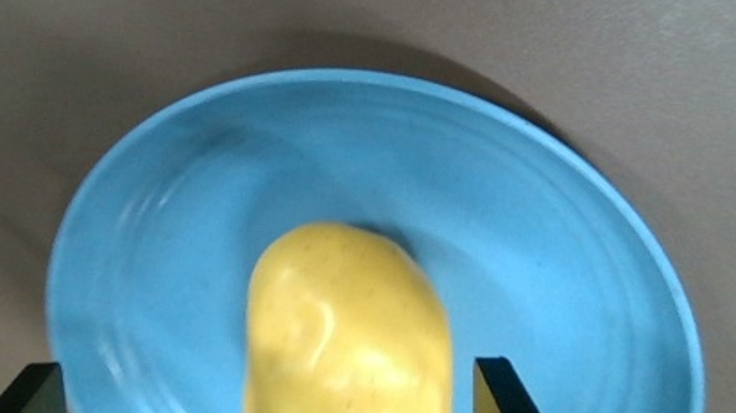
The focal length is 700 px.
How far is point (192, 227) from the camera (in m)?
0.22
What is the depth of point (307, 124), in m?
0.20
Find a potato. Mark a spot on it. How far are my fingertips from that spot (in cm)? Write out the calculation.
Where the fingertips would meet: at (270, 374), depth: about 16.4 cm
Potato: at (346, 372), depth: about 17.4 cm
Forward = object depth - fingertip depth = 17.4 - 16.4 = 1.0 cm
Right of the fingertips: about 1.8 cm
Down from the fingertips: about 0.3 cm
Distance = sqrt(forward^2 + right^2 + down^2) = sqrt(1.0^2 + 1.8^2 + 0.3^2) = 2.1 cm
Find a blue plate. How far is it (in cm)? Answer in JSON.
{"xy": [581, 227], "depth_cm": 19.3}
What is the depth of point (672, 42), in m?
0.18
